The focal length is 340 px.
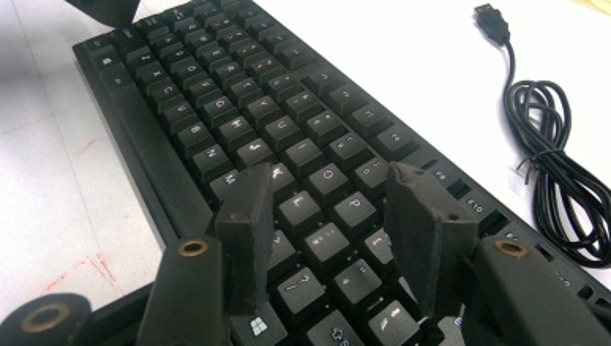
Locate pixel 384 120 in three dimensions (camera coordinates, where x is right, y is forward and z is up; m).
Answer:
(0.040, 0.174, 0.026)

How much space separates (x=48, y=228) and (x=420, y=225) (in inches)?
6.84

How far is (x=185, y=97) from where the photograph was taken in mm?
197

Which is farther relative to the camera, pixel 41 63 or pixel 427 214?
pixel 41 63

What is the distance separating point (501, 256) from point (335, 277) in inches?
2.83

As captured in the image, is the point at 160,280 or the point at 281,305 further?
the point at 281,305

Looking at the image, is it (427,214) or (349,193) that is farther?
(349,193)

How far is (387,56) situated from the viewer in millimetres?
241

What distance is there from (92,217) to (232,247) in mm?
131

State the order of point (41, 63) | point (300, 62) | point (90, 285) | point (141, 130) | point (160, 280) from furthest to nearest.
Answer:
point (41, 63)
point (300, 62)
point (141, 130)
point (90, 285)
point (160, 280)

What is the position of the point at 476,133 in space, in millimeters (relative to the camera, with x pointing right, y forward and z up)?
(98, 199, 23)

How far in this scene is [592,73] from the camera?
232mm

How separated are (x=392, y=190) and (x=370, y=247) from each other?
4.6cm

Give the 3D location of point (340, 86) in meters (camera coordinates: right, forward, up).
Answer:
(0.019, 0.194, 0.049)

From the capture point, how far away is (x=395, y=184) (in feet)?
0.303

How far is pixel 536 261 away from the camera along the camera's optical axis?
6.4cm

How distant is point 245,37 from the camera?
8.70 inches

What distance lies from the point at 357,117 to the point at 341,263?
0.247ft

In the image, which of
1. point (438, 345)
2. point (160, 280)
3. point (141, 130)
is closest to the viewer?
point (160, 280)

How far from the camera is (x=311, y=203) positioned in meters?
0.147

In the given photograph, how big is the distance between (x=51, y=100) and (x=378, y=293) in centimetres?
23.0

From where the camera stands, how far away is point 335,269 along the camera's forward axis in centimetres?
13.4

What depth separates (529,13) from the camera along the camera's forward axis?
0.906 feet
